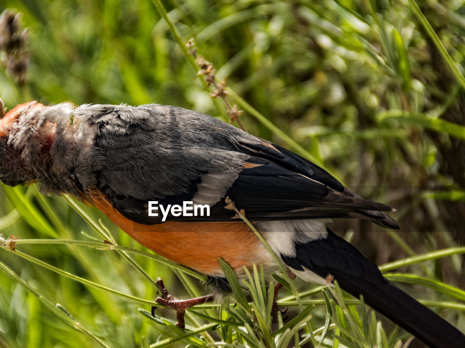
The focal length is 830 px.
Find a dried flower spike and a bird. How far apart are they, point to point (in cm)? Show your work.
Dried flower spike: pixel (12, 44), depth ≈ 25.9 cm
Bird: pixel (211, 183), depth ≈ 24.4 cm
Gap in the image plane ≈ 7.6 cm
Depth gap = 25.9 - 24.4 = 1.5 cm
Straight-line distance = sqrt(gap in the image plane^2 + depth gap^2) = sqrt(7.6^2 + 1.5^2) = 7.7 cm
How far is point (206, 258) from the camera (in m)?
0.248
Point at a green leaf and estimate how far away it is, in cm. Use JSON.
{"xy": [440, 127], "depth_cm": 27.7}
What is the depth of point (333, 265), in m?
0.246
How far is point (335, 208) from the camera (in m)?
0.233
